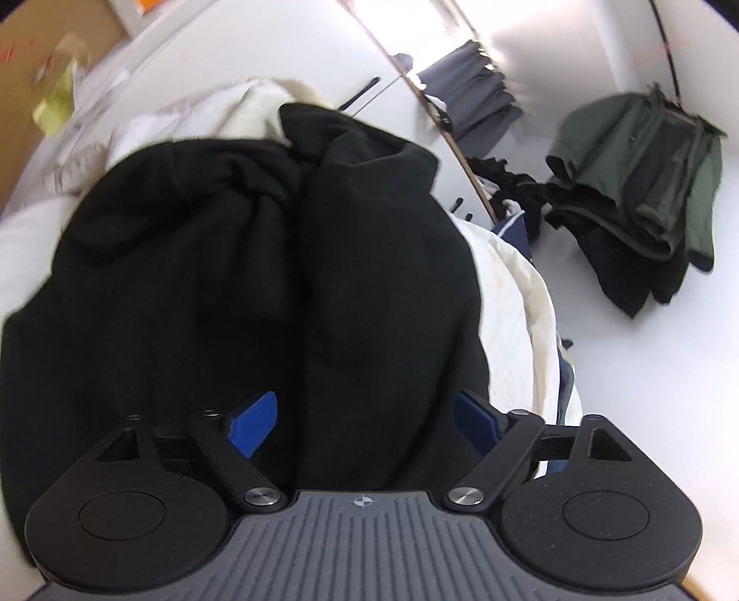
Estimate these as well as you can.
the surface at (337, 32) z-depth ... 587 mm
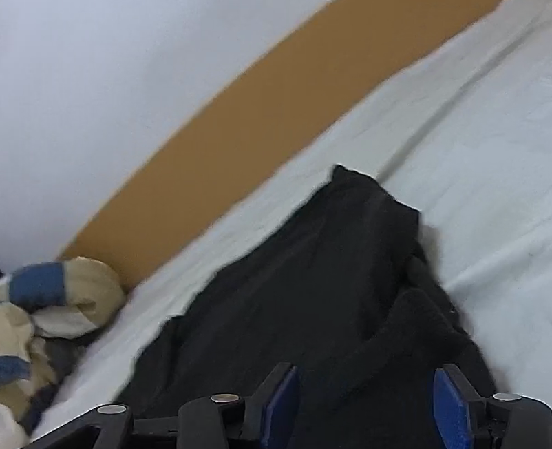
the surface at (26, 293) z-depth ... 1130 mm
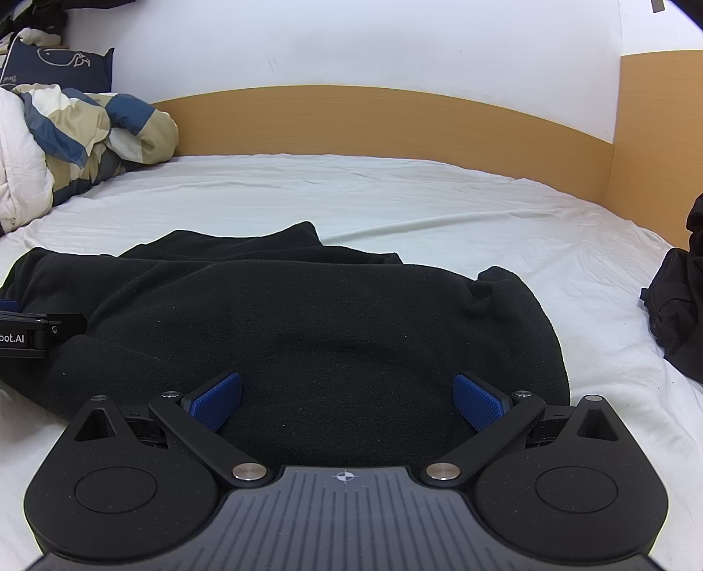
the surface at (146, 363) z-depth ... 138 mm
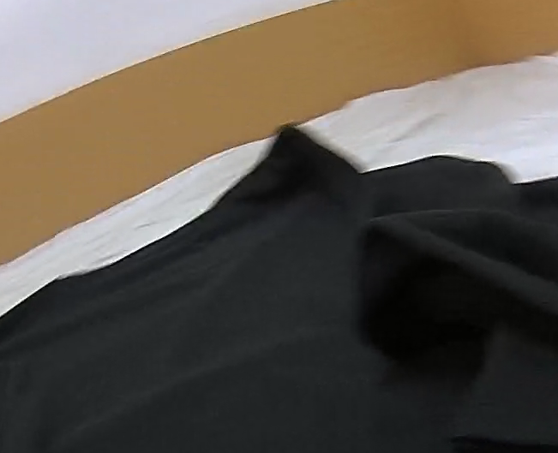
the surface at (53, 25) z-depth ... 1043 mm
